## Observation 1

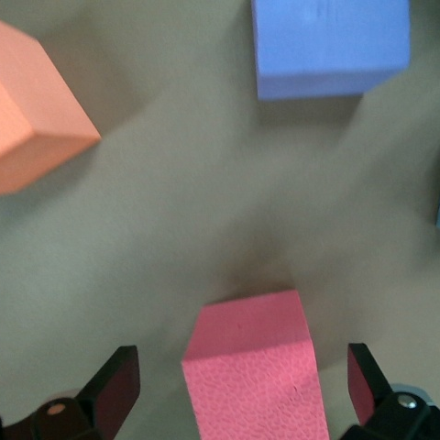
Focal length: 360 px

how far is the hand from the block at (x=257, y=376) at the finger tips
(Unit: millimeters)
About 13 mm
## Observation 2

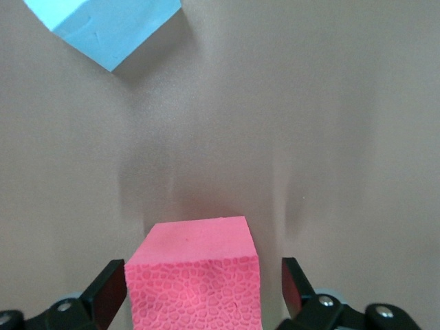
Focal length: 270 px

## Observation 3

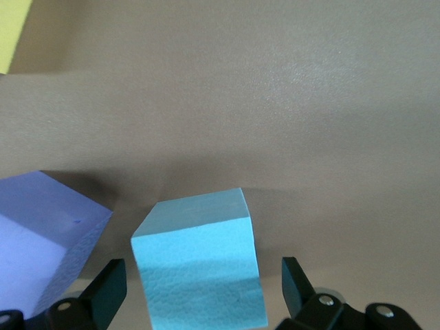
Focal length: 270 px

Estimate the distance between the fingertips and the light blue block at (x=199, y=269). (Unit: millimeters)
About 37 mm
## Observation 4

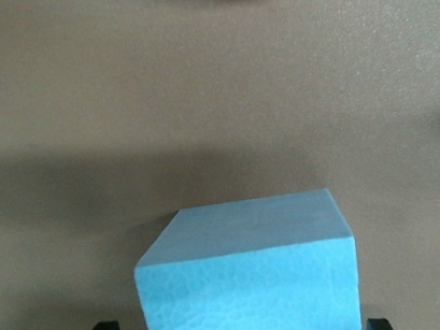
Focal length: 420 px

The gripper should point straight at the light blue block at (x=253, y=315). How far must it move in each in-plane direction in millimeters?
5 mm right; 28 mm up
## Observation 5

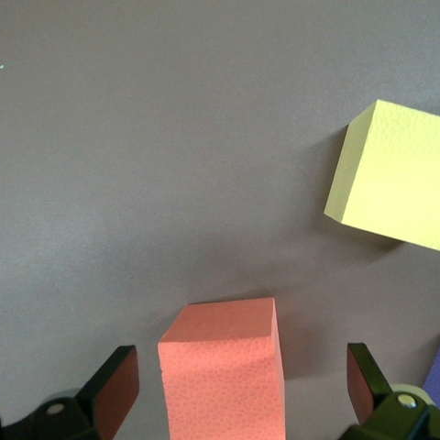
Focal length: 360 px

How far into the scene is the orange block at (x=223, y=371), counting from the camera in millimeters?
About 178 mm
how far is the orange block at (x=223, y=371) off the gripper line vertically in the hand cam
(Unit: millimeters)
17 mm down
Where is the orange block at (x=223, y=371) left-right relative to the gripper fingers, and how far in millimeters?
11 mm left
